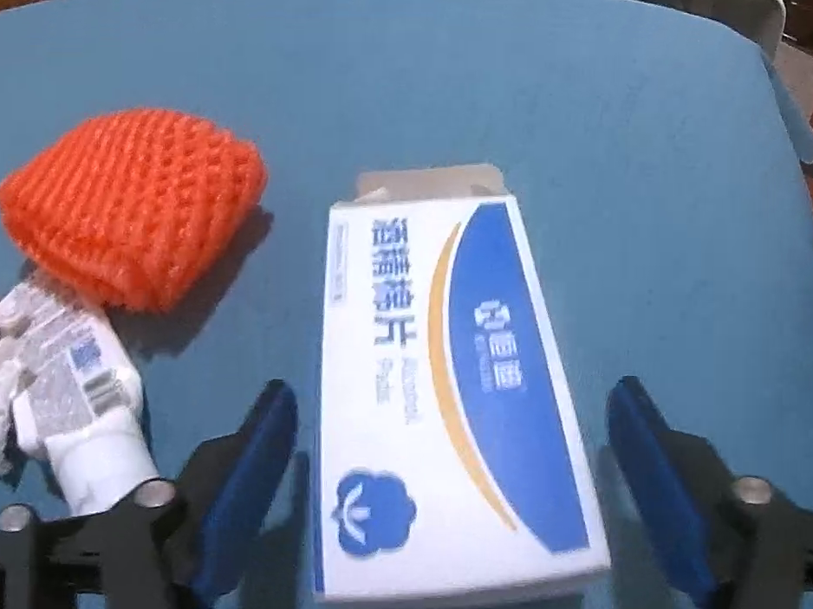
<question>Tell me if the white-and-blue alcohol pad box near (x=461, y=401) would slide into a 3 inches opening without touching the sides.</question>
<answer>Yes</answer>
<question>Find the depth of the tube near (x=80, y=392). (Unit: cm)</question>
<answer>12.7 centimetres</answer>
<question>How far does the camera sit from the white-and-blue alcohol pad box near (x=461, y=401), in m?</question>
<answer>0.106 metres</answer>
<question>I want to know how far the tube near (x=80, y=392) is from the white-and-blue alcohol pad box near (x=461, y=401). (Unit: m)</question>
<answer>0.116 metres</answer>
